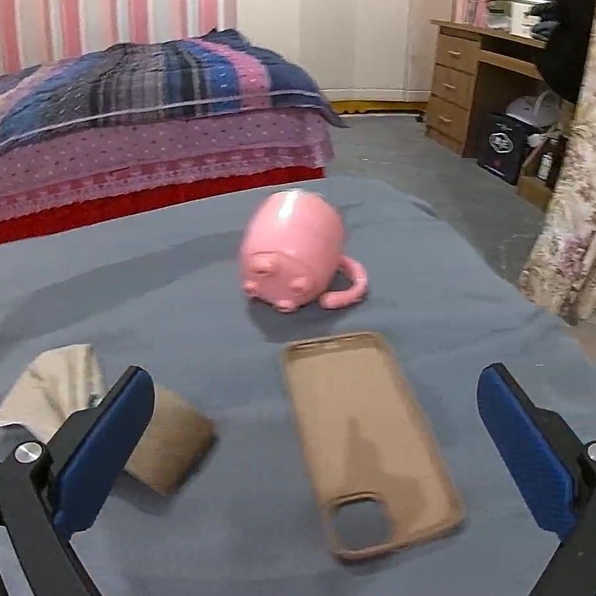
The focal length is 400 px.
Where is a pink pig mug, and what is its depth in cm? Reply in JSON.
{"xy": [289, 257], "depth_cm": 28.1}
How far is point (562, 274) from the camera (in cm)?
84.0
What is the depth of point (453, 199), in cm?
161.4
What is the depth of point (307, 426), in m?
0.222
